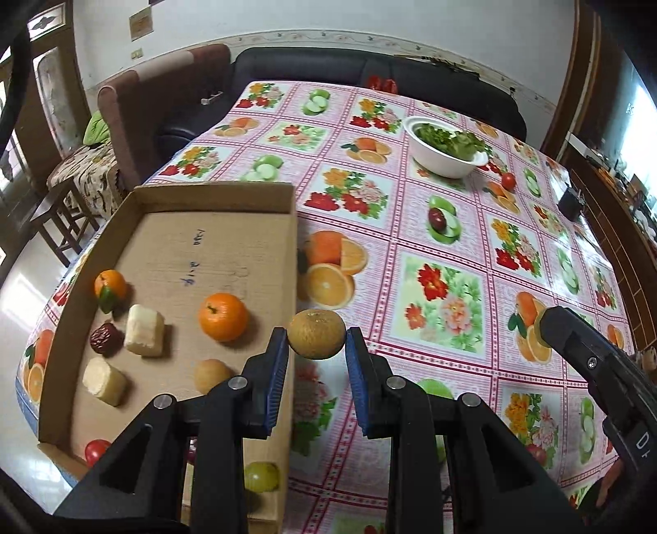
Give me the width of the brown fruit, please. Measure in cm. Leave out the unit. 3
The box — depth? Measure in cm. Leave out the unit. 23
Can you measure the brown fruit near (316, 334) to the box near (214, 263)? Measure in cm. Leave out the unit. 15
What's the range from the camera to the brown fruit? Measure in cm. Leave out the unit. 11
